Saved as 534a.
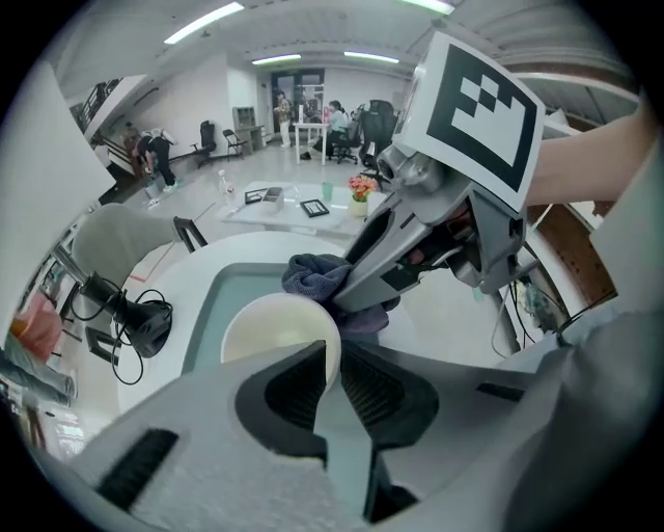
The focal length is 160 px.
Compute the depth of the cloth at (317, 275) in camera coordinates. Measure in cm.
11.0 centimetres
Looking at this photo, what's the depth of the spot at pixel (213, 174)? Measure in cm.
235.5 centimetres
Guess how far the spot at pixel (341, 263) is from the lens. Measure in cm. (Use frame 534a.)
13.4 centimetres
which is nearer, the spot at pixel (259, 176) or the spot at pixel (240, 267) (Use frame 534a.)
the spot at pixel (240, 267)
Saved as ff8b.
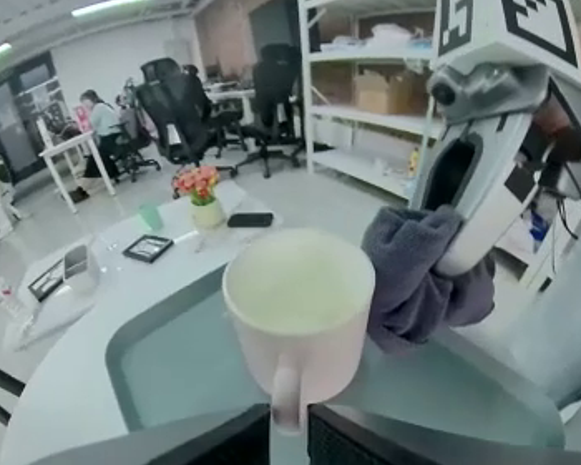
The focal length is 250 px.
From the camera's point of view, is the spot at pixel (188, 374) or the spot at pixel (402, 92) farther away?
the spot at pixel (402, 92)
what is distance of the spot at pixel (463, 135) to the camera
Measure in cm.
15.1 centimetres
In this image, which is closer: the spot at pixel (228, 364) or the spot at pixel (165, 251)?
the spot at pixel (228, 364)
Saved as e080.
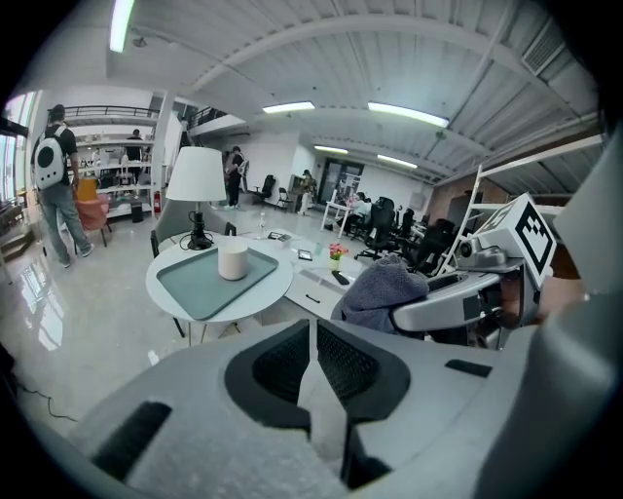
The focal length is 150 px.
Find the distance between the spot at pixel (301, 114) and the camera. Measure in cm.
274.2 centimetres
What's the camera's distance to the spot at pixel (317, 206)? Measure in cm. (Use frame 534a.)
80.0 centimetres
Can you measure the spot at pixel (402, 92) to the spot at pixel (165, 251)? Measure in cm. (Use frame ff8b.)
171.8 centimetres
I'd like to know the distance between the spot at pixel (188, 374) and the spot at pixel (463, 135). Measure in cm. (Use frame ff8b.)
27.3 centimetres
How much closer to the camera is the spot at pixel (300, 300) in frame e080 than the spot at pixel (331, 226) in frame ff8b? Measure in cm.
53.0 centimetres
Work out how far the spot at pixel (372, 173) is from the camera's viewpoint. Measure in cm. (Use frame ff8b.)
194.9 centimetres
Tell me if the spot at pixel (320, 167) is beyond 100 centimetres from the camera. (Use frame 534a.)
yes
